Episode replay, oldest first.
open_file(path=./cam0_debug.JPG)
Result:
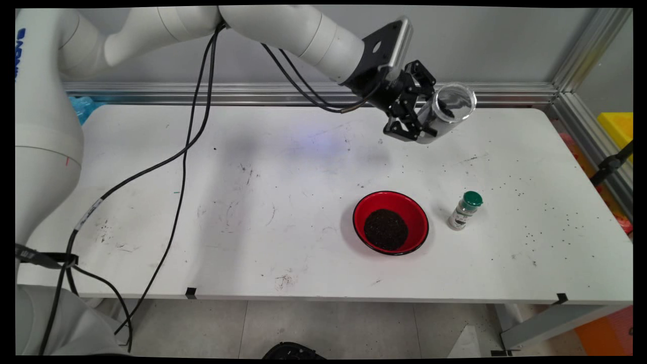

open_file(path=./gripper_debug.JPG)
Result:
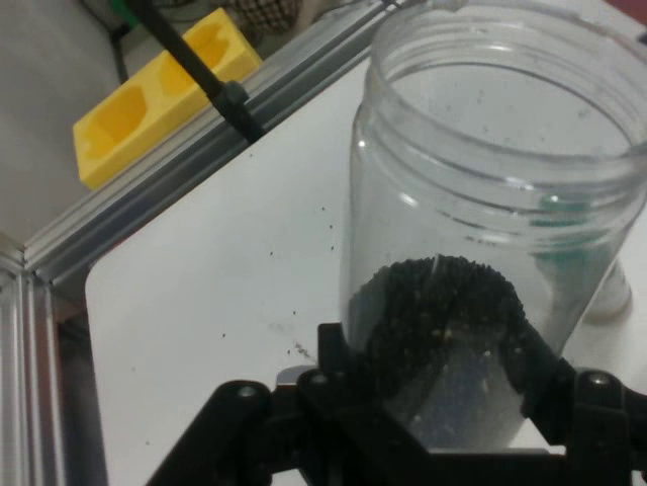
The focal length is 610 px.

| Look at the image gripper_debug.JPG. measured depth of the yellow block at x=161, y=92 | 88 centimeters |
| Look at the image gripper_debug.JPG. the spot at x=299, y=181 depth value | 62 centimeters |
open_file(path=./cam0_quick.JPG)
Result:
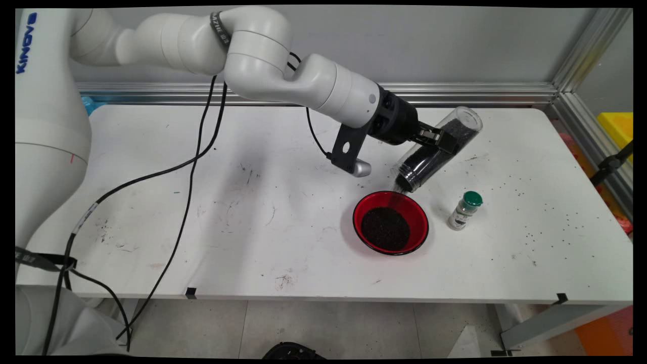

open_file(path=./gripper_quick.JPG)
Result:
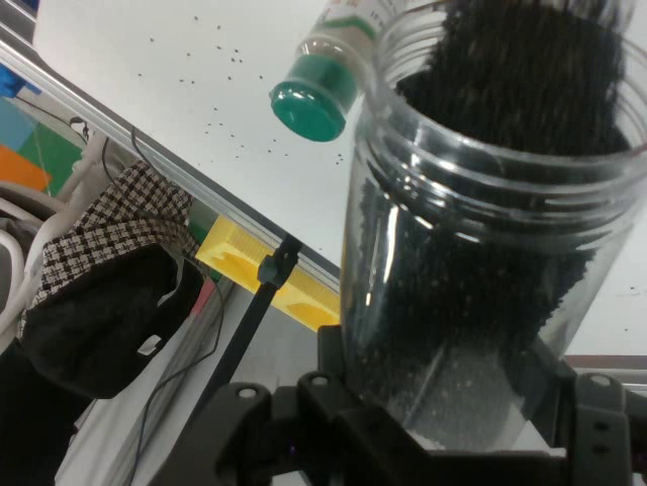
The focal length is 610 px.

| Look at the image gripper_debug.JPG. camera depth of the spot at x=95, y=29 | 215 centimeters |
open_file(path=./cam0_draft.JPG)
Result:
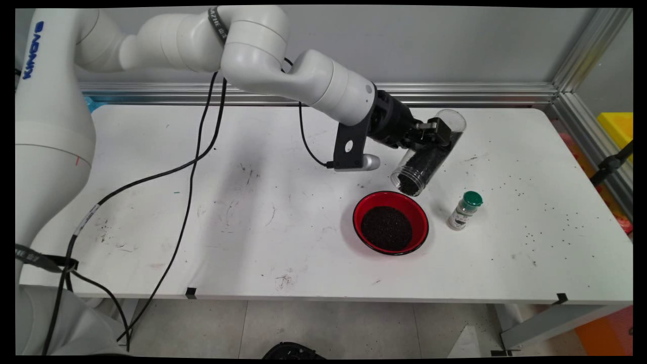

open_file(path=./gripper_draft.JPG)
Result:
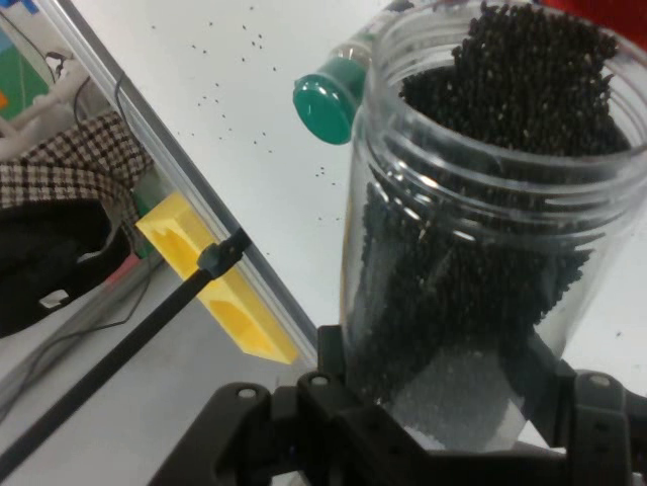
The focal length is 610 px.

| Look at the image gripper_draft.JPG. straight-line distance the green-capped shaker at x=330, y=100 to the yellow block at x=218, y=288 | 69 centimeters |
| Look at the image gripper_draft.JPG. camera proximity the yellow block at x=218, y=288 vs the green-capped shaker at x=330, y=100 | the green-capped shaker |
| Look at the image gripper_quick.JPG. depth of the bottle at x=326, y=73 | 27 centimeters |
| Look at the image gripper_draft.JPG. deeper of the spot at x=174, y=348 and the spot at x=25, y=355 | the spot at x=25, y=355 |
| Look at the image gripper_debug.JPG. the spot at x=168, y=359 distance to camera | 59 centimeters |
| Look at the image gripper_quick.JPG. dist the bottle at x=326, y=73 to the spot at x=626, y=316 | 39 centimeters |
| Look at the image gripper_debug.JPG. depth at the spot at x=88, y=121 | 96 centimeters |
